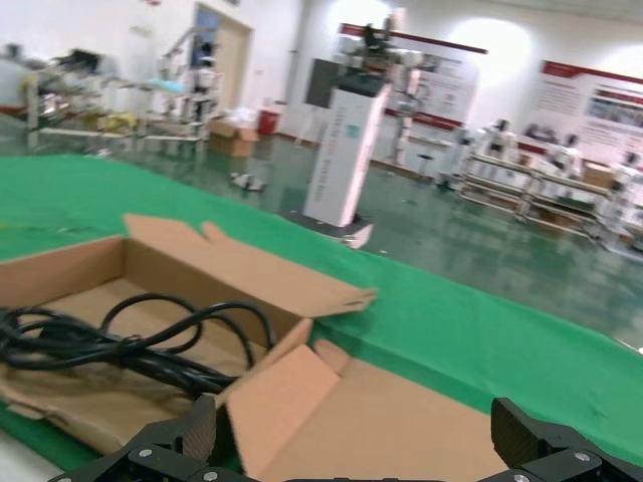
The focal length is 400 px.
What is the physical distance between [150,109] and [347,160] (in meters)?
3.69

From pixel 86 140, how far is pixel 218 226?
14.491 ft

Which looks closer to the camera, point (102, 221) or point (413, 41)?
point (102, 221)

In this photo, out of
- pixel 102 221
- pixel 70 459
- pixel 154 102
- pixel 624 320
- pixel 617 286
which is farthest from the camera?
pixel 154 102

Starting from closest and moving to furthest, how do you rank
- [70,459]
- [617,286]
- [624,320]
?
1. [70,459]
2. [624,320]
3. [617,286]

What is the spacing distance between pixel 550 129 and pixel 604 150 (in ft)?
2.55

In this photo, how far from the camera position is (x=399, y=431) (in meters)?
0.33

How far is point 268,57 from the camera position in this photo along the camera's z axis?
635.8 centimetres

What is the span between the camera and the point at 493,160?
18.445ft

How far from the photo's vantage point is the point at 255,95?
642.4cm

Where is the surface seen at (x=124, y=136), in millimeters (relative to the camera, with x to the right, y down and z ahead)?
(-2188, -1178, 4283)

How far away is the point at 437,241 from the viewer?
12.559 feet

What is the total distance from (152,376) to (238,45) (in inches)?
260.50

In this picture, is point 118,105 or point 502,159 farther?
point 502,159

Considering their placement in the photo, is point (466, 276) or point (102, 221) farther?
point (466, 276)

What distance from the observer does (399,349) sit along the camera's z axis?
45.9 centimetres

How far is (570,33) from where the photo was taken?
5.36 m

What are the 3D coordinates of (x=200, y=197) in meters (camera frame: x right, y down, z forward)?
(-0.255, -0.096, 0.815)

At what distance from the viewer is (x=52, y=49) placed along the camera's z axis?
13.253 feet

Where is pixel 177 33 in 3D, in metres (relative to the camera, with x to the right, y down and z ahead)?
(-1.965, -2.819, 5.234)

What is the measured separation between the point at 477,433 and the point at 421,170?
6169 mm

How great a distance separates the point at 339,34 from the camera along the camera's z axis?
6137mm

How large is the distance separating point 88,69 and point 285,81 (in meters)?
3.53
